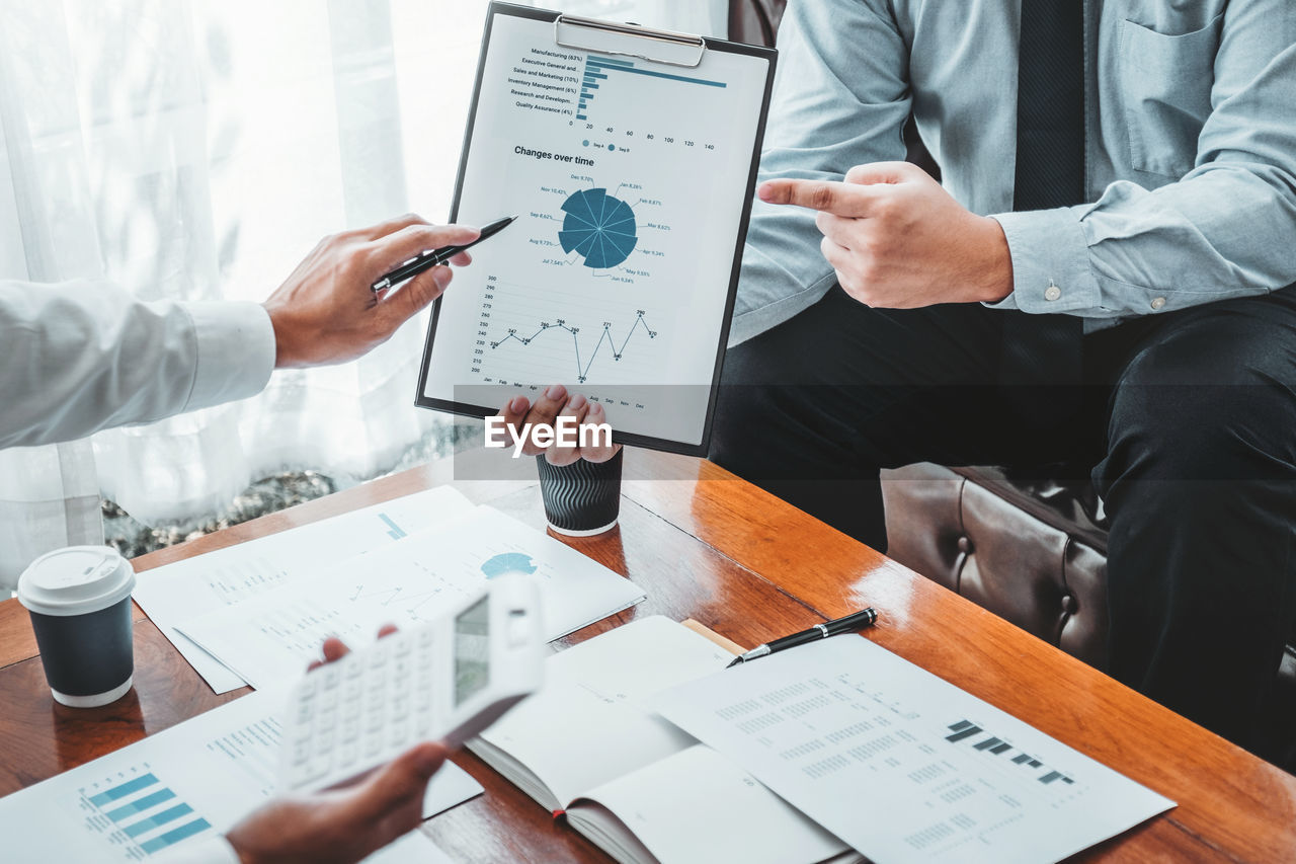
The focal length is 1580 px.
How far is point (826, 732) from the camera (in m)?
1.079
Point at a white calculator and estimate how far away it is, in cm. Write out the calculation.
Position in the image: (415, 687)
Endpoints: (282, 762), (540, 617)
Apparent size = sqrt((540 - 282)**2 + (762 - 617)**2) = 296 px
Actual size ~ 17.3 cm
Depth = focal length * actual size / apparent size = 1580 * 17.3 / 296 = 92.3 cm
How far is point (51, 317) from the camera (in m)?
1.161
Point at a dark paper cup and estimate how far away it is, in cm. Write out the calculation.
Position in the image: (82, 623)
Endpoints: (70, 546), (95, 706)
Apparent size = sqrt((95 - 70)**2 + (706 - 546)**2) = 162 px
Actual size ~ 11.1 cm
Depth = focal length * actual size / apparent size = 1580 * 11.1 / 162 = 108.3 cm
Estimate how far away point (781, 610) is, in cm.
124.7
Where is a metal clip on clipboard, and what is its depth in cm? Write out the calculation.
Position in the image: (629, 41)
Endpoints: (554, 28), (705, 54)
Apparent size = sqrt((705 - 554)**2 + (54 - 28)**2) = 153 px
Actual size ~ 12.9 cm
Depth = focal length * actual size / apparent size = 1580 * 12.9 / 153 = 133.2 cm
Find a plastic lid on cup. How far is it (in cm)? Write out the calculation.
Position in the image: (75, 581)
Endpoints: (18, 591), (134, 572)
Apparent size = sqrt((134 - 18)**2 + (591 - 572)**2) = 118 px
Actual size ~ 8.0 cm
Depth = focal length * actual size / apparent size = 1580 * 8.0 / 118 = 107.1 cm
